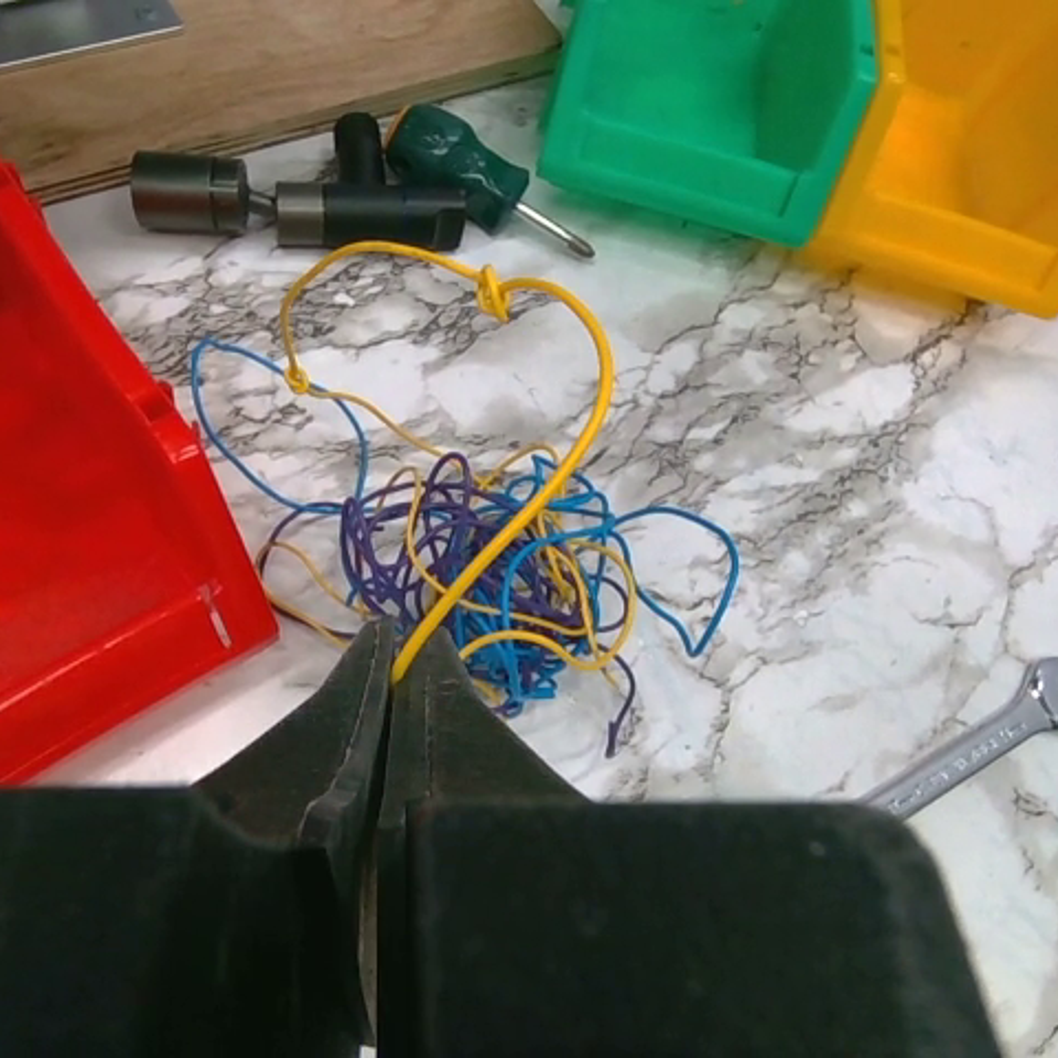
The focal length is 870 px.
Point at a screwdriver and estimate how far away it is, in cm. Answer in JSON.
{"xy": [435, 148], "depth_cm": 34.6}
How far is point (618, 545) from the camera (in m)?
0.320
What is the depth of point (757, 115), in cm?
42.5
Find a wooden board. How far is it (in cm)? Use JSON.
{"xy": [258, 71], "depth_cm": 36.8}
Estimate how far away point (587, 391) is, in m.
0.347
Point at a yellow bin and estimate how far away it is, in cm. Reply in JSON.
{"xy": [990, 177], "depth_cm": 42.7}
